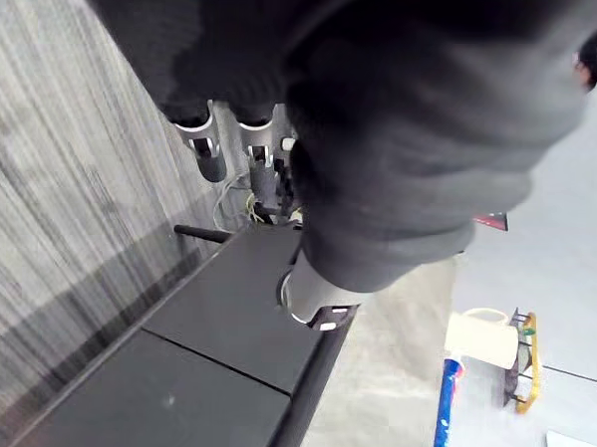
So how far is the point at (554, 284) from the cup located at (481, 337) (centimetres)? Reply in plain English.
87.9cm
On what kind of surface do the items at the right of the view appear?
They appear against a smooth, pale white or light grey surface.
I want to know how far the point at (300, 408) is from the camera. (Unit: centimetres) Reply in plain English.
Its depth is about 39.2cm.
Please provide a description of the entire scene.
Dark grey robotic parts with ribbed, sleeve-like surfaces and pale ends extend across the upper part of the view, and the largest is blurred. Behind them are a streaked grey surface, dark panels and some thin cables. On the right, a white cup, a blue and red object and a yellow-framed item are visible against a pale surface.
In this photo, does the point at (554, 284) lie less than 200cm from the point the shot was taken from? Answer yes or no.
Yes
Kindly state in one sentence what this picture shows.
The picture shows a close, tilted view of dark robotic parts in front of dark panels, with a white cup and a few other small items on the right.
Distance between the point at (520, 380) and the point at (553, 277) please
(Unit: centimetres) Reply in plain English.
They're about 62.1cm apart.
